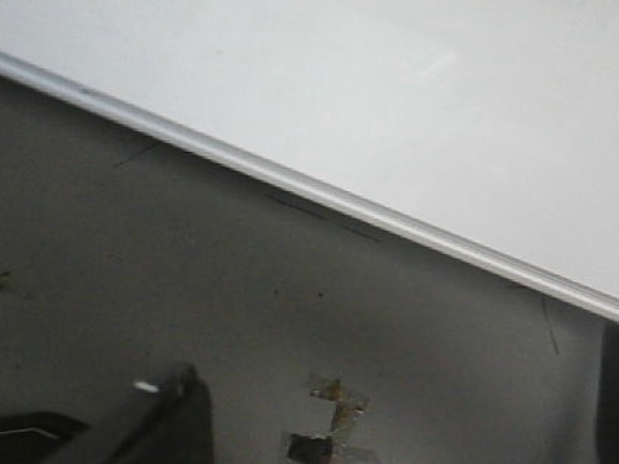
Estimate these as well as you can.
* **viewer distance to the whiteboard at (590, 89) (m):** 0.378
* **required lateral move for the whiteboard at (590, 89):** right
